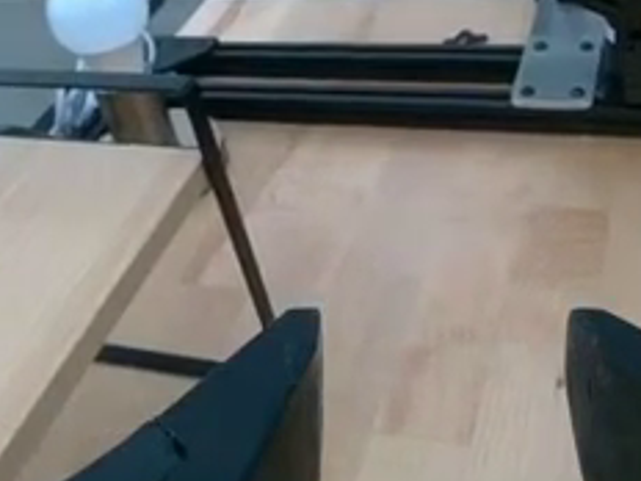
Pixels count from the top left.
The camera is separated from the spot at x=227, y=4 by 79.2 centimeters.
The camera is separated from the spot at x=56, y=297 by 31.9 centimeters.
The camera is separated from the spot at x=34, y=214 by 35.9 centimeters.
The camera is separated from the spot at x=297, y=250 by 53.7 centimeters.
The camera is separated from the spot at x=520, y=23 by 67.2 centimeters.
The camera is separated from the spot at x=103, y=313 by 31.2 centimeters.
